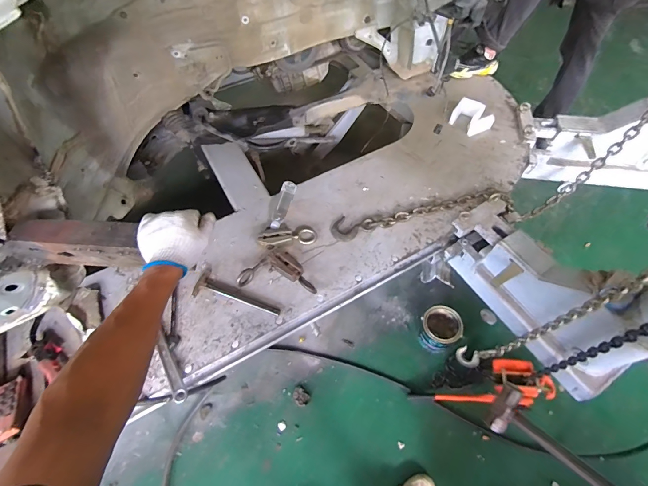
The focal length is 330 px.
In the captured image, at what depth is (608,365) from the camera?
101.7 centimetres

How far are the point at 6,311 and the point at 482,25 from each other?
2068 mm

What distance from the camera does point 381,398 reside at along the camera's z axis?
1408 millimetres

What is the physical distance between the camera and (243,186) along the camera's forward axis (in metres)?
1.383

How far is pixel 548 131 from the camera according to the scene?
1.467 metres

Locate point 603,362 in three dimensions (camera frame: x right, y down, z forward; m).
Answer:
(0.855, 0.365, 1.014)

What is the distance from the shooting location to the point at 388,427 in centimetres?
136.3

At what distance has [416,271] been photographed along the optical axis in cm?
174.3

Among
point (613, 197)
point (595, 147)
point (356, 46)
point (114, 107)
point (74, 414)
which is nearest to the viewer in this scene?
point (74, 414)

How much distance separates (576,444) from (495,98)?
1.543 m

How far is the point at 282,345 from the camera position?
155.3 cm

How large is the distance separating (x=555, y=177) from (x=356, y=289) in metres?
1.147

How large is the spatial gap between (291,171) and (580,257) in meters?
1.683

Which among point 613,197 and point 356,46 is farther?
point 613,197

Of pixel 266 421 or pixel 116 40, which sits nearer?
pixel 116 40

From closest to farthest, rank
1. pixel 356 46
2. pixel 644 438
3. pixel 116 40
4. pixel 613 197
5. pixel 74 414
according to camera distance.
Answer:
pixel 74 414
pixel 116 40
pixel 356 46
pixel 644 438
pixel 613 197

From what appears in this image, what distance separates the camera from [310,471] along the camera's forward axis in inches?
51.52

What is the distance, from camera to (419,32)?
36.04 inches

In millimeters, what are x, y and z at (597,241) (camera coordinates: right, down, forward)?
(1529, -11, 1858)

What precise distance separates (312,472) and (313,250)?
0.885 m

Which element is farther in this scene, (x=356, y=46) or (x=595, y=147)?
(x=595, y=147)

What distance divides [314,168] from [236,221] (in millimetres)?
800

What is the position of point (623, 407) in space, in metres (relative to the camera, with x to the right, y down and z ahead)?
(1.072, 0.590, 1.187)
